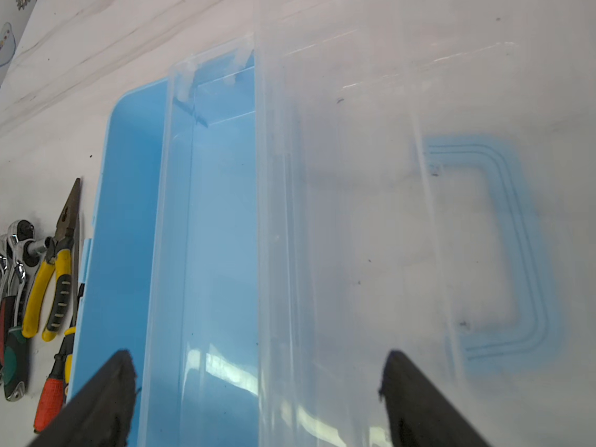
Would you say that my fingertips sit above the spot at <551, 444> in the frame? Yes.
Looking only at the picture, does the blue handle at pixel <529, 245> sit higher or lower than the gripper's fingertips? The blue handle at pixel <529, 245> is higher in the picture.
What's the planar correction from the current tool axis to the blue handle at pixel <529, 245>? It's 15.8 cm to the right and 3.7 cm down in the gripper's frame.
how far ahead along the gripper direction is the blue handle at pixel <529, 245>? I'd say 9.8 cm.
